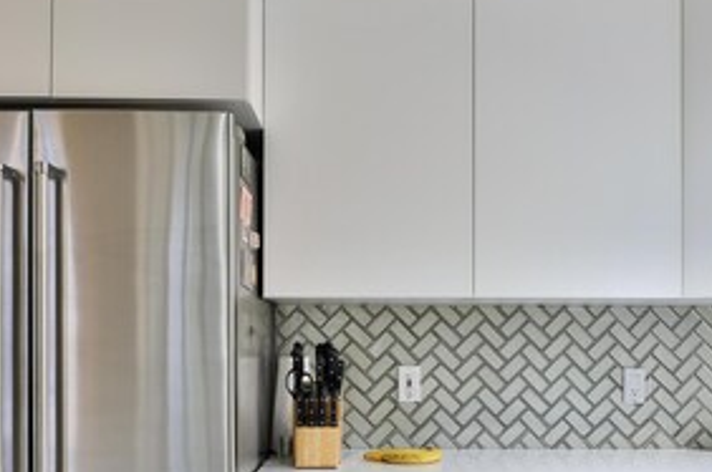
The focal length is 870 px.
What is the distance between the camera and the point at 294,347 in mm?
2458

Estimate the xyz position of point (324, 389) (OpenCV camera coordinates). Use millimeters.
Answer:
(-84, 416, 2307)

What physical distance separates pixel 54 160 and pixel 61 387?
1.66ft

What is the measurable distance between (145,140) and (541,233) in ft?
3.50

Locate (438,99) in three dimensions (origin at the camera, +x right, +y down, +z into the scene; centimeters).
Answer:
(22, -36, 241)

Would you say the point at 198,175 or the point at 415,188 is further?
the point at 415,188

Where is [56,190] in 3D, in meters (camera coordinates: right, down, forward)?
(-0.67, -0.09, 1.99)

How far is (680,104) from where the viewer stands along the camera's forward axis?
2403mm

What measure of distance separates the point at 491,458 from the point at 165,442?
1.00 m

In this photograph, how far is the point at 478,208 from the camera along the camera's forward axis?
2.38 meters

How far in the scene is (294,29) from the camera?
2.42 meters

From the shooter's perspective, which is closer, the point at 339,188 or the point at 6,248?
the point at 6,248

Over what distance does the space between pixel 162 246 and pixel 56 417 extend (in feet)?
1.47

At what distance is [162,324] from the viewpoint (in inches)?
76.8

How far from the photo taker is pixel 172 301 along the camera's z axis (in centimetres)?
196

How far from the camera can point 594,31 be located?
7.96ft

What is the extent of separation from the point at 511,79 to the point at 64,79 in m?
1.15

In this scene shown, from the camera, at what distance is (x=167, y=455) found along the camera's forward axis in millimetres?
1922

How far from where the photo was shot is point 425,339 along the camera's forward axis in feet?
8.78

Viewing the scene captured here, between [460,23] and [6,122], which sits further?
[460,23]

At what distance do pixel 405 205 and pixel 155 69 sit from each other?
2.37ft
